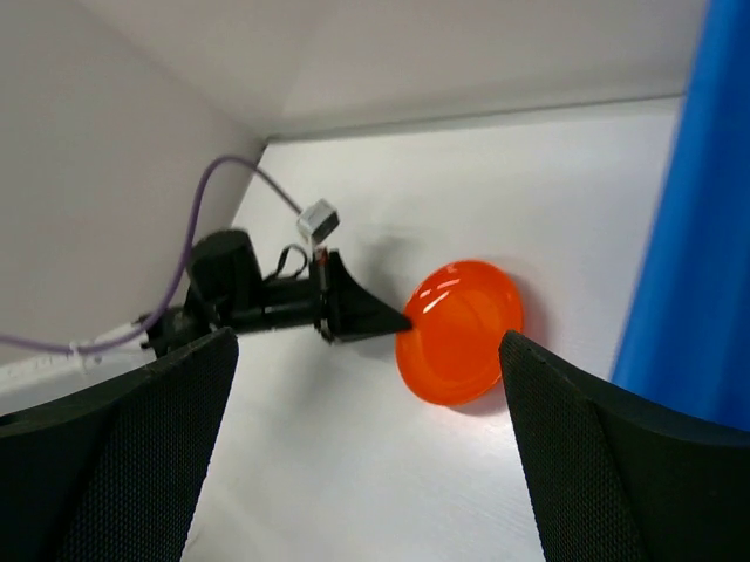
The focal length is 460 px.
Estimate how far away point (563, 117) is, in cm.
50.9
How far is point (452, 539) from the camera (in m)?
0.411
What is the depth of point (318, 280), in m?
0.493
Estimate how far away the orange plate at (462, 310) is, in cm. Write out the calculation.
True size ≈ 15.2 cm
Edges: (428, 401), (487, 263)
Size in pixels = √((487 - 428)² + (401 - 263)²) = 150 px
Depth = focal length · true size / size in pixels = 460 · 15.2 / 150 = 46.6 cm
